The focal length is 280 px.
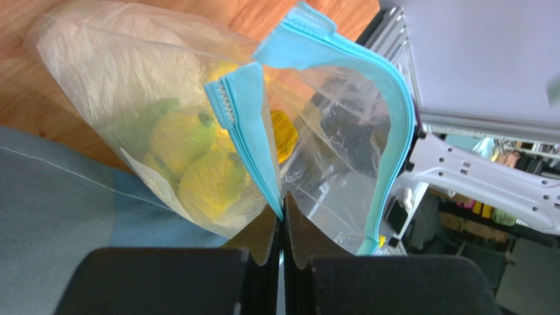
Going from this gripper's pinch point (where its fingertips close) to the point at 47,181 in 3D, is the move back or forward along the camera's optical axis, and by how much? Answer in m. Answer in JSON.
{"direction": "forward", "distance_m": 0.022}

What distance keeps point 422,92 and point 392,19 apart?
23.4cm

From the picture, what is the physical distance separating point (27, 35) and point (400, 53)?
613 mm

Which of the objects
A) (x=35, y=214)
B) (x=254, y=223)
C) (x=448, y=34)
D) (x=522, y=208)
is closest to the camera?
(x=254, y=223)

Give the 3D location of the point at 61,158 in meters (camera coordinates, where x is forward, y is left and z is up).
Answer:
(0.190, 0.150, 0.001)

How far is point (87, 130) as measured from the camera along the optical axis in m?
0.26

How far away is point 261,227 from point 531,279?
4.69 meters

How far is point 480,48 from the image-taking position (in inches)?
21.84

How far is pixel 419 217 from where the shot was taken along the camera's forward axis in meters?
3.45

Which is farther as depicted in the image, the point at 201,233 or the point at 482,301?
the point at 201,233

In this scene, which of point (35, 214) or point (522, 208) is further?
point (522, 208)

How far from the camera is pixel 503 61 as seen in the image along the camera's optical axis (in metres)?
0.55

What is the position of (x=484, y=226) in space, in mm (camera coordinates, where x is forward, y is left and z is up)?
(3903, -2786, -918)

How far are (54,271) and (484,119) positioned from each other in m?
0.81

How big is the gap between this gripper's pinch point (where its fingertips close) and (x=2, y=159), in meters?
0.16

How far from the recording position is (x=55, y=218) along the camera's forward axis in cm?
16.2

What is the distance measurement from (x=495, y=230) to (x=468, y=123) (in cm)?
411.6

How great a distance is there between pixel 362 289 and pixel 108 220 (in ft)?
0.68

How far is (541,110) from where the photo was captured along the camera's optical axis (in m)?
0.58

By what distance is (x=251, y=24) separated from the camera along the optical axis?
0.34 metres

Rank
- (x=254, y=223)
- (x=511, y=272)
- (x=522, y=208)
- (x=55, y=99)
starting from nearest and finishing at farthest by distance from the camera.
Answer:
1. (x=254, y=223)
2. (x=55, y=99)
3. (x=522, y=208)
4. (x=511, y=272)

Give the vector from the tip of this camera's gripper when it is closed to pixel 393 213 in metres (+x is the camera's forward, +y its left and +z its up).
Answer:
(0.607, -0.294, -0.122)

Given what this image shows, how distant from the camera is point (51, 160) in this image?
0.599 ft

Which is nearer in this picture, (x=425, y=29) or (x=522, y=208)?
(x=522, y=208)

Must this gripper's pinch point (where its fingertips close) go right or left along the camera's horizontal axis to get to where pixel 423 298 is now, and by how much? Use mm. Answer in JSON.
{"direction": "right", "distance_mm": 16}

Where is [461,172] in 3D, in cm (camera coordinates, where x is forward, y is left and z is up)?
(35.5, -22.4, -1.5)

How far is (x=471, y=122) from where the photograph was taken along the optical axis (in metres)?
0.67
